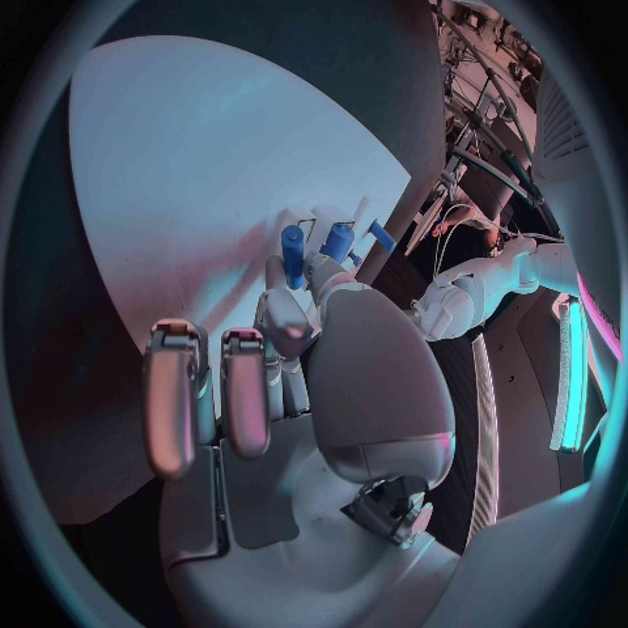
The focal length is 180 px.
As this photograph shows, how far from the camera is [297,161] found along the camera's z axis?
0.092m

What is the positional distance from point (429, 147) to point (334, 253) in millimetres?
308

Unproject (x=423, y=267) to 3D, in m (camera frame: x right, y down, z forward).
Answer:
(1.523, -0.491, 2.049)

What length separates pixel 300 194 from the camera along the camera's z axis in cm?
11.3

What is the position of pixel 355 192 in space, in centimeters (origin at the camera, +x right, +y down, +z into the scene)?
(4.7, -9.8, 16.1)

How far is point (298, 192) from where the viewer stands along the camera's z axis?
0.364 feet

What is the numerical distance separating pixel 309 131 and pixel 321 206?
0.057 m

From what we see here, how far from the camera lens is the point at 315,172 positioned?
0.108 m

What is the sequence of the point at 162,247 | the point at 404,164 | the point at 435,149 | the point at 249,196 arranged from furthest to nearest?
the point at 435,149 → the point at 404,164 → the point at 249,196 → the point at 162,247

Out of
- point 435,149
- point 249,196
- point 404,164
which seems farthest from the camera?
point 435,149

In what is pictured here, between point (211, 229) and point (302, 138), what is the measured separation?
0.219 feet

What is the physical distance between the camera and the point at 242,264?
11.6cm

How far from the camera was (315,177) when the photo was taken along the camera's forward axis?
11.2 cm

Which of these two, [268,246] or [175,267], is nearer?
[175,267]

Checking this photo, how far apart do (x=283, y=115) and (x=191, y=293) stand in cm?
9.6

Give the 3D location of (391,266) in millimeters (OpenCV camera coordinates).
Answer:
(976, -447, 1933)

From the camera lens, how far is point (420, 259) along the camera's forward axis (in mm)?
2050

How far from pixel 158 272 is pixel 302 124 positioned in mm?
100

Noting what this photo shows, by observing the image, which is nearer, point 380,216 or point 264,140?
point 264,140

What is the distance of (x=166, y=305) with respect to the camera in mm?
84

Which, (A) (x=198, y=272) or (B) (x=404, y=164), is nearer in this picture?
(A) (x=198, y=272)

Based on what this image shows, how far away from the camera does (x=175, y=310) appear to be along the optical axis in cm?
9.1

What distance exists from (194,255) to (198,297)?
27 millimetres
